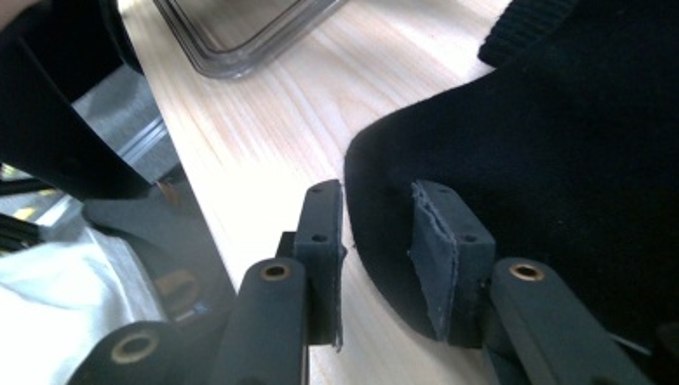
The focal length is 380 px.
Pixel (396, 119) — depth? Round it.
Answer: Approximately 13 centimetres.
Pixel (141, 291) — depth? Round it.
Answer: Approximately 22 centimetres.
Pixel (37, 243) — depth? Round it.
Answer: Approximately 126 centimetres.
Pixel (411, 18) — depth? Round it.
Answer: Approximately 15 centimetres.
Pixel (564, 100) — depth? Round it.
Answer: Approximately 9 centimetres.
